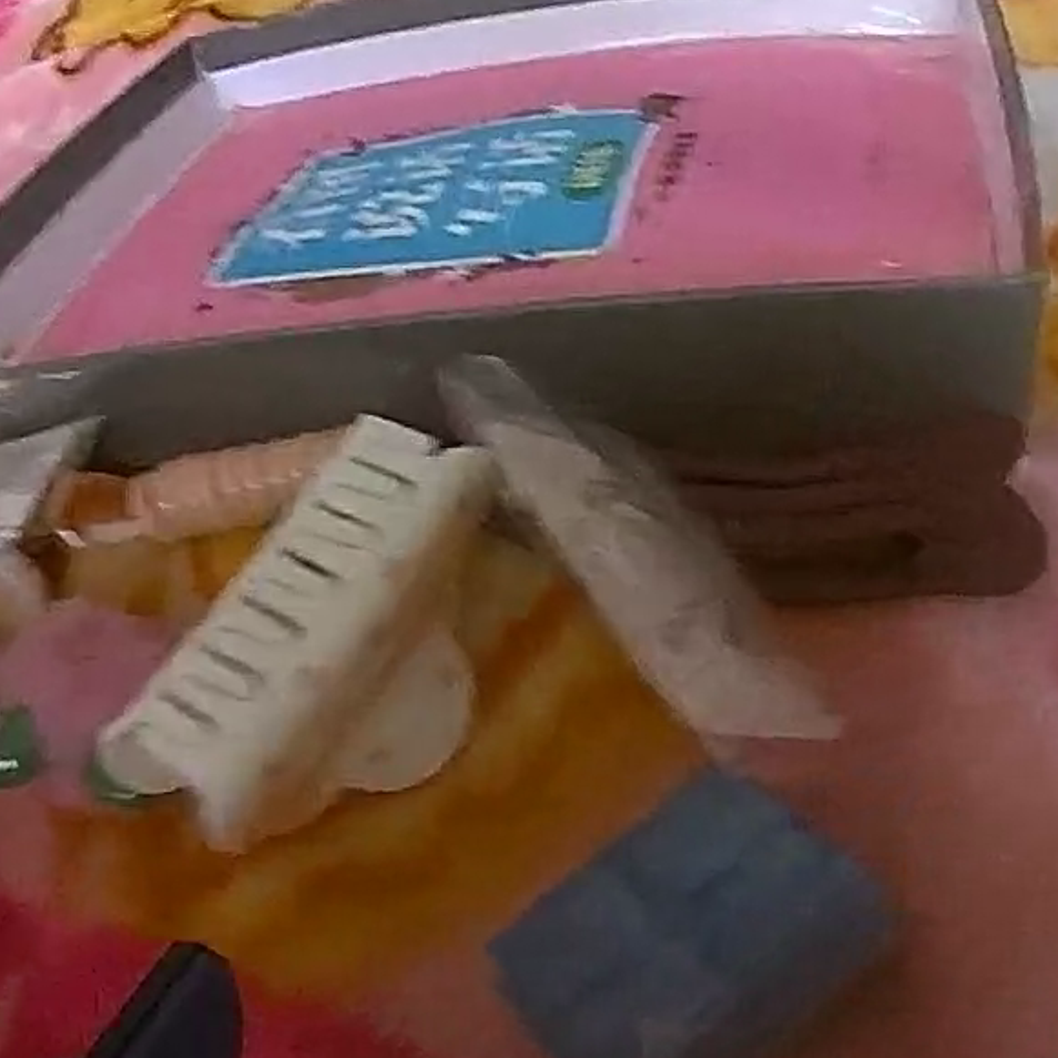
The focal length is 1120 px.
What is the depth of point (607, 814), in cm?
17.1
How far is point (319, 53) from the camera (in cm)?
37.4
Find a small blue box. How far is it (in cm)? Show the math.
Location: (691, 944)
Opposite edges: (609, 844), (774, 1050)
Size in the image = √((774 - 609)² + (1050 - 844)²) = 264 px
Physical size ≈ 3.3 cm
Depth = focal length × physical size / size in the image = 1120 × 3.3 / 264 = 14.0 cm
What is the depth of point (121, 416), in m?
0.223
